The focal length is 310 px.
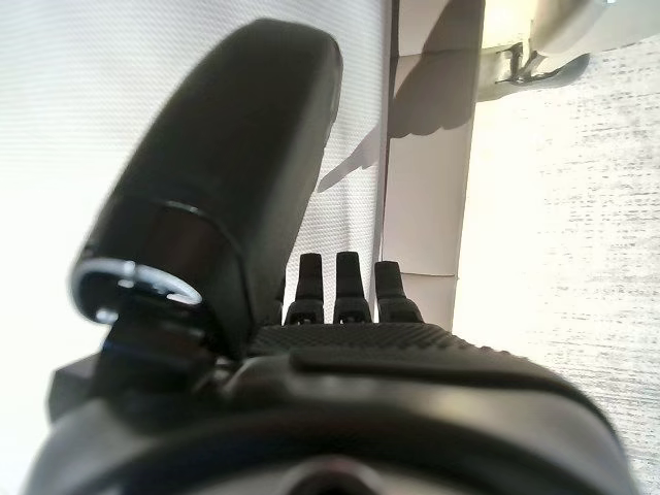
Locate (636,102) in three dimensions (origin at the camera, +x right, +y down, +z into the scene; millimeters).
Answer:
(467, -201, 427)

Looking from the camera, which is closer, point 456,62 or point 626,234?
point 456,62

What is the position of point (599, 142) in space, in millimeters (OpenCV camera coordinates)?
(436, -152, 457)

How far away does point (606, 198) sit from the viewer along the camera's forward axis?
46.8 cm

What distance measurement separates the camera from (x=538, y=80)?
46.7cm

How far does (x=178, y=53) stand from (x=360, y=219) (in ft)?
0.65

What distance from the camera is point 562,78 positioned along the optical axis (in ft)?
1.50

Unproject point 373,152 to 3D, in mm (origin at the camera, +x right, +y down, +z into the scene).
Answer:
(66, -90, 300)

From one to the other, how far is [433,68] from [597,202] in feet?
1.19

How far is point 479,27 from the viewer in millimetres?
319

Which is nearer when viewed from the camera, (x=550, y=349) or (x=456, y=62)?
(x=456, y=62)

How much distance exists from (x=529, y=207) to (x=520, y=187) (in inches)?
1.48

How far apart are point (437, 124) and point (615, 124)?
314 mm

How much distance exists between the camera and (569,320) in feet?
1.73

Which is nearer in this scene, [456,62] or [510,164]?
[456,62]

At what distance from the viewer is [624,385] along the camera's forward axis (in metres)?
0.51

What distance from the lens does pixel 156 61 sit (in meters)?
0.21

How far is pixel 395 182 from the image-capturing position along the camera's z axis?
37.8 centimetres

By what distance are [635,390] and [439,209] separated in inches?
19.35

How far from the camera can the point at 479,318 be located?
23.51 inches

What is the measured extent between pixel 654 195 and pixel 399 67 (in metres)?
0.43
